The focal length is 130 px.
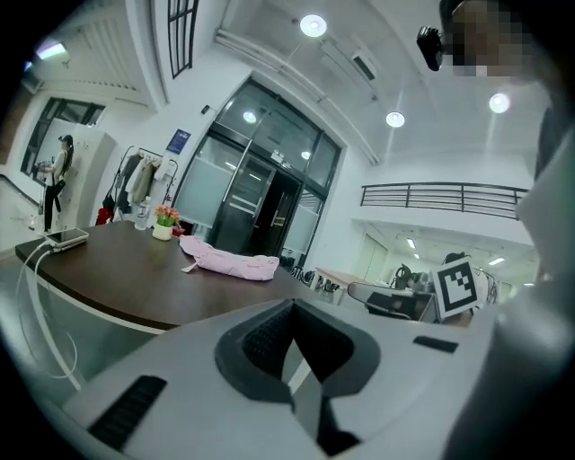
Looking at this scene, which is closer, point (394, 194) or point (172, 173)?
point (172, 173)

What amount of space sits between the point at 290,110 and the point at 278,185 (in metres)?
2.25

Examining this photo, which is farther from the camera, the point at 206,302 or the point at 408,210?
the point at 408,210

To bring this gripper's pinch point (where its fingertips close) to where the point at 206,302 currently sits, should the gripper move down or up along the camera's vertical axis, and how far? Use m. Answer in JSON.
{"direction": "down", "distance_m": 0.150}

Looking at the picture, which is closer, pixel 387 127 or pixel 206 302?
pixel 206 302

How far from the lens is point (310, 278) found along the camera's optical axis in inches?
129.91

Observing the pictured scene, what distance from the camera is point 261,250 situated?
3.74 meters

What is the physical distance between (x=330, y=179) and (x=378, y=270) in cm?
563.5

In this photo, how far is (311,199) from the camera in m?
3.86

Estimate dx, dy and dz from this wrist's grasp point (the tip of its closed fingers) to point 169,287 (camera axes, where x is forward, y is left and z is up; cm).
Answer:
(18.9, 35.6, -10.9)

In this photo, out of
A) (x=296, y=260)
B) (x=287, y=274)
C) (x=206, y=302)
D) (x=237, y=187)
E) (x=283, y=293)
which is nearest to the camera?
(x=206, y=302)

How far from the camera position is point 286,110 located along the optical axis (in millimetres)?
3006

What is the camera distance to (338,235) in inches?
159.90

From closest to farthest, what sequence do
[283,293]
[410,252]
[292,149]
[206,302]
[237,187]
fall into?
1. [206,302]
2. [283,293]
3. [237,187]
4. [292,149]
5. [410,252]

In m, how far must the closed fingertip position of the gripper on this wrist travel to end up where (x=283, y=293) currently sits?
0.55

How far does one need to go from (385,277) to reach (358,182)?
5420 millimetres

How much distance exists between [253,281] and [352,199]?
4420 millimetres

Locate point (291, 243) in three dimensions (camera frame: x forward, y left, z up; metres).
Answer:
(3.669, -0.039, -0.313)

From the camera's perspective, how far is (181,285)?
0.34 meters

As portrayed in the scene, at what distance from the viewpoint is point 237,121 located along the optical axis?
2504 mm

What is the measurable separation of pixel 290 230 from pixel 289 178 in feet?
4.42

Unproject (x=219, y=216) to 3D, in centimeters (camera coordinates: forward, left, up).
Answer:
(255.2, 141.7, 31.2)

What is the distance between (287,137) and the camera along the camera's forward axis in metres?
3.17

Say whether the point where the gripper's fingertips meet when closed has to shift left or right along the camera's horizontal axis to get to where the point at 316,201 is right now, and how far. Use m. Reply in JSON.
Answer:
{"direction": "right", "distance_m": 0.786}

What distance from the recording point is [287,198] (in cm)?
369.8

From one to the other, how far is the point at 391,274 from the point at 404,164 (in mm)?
5478

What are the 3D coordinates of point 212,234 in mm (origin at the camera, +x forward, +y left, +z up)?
(2516, 1558, -50)
